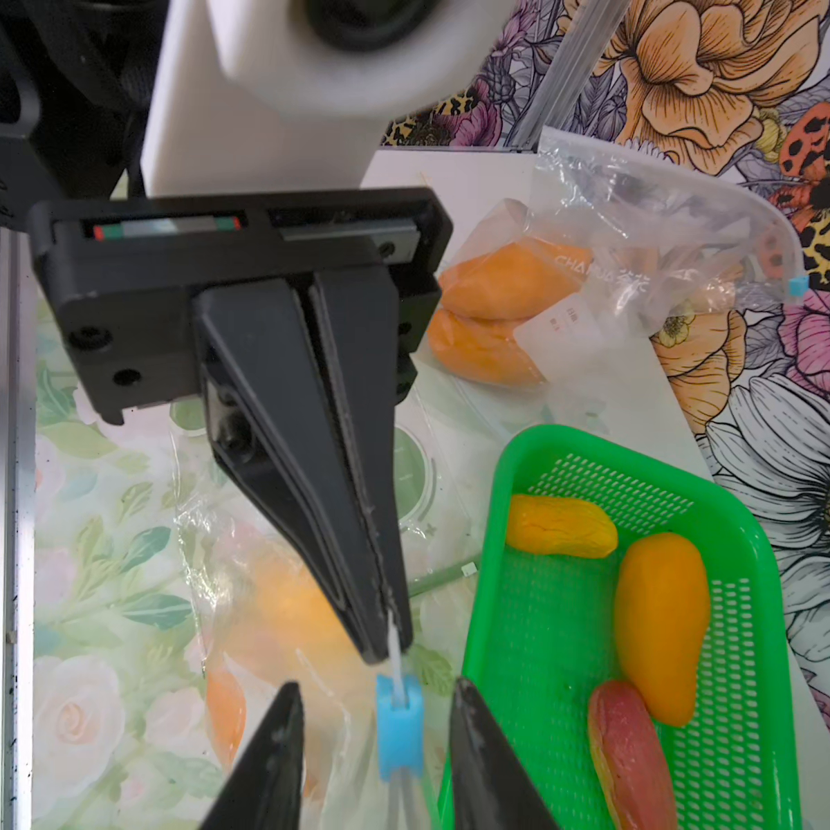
**Along the gripper's pointing direction, how far is the fingertip plane from the yellow mango at pixel column 662, row 595?**
Approx. 9.9 inches

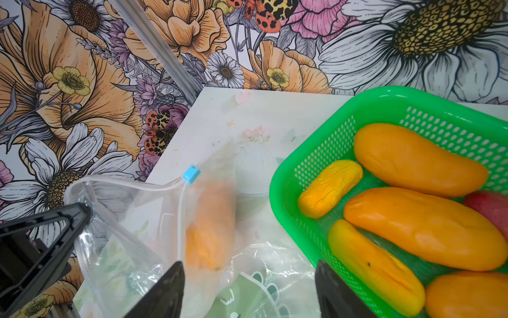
**Along the gripper's pointing direction, how far is the fingertip plane from the orange mango at pixel column 403, row 158?**
Approx. 7.0 inches

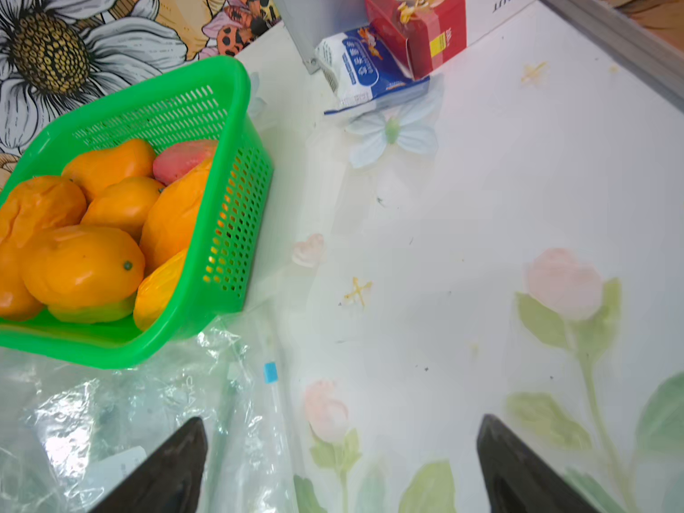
**Along the gripper's pointing direction, how far is the fingertip plane from the green basket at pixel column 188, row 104?**
Approx. 11.8 inches

